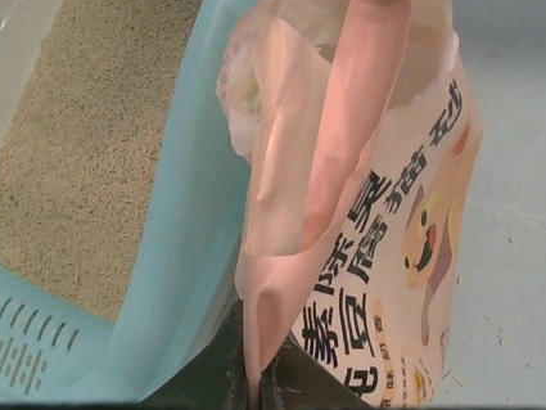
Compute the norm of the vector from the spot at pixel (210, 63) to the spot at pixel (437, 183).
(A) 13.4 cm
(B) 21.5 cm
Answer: A
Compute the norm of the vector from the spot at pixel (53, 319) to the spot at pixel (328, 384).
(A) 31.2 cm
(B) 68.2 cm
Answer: A
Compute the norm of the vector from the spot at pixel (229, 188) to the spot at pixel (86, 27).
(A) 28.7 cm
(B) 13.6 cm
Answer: A
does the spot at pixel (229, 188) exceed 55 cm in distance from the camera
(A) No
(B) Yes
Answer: A
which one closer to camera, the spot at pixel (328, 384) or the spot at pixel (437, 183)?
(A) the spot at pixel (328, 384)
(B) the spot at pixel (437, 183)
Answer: A
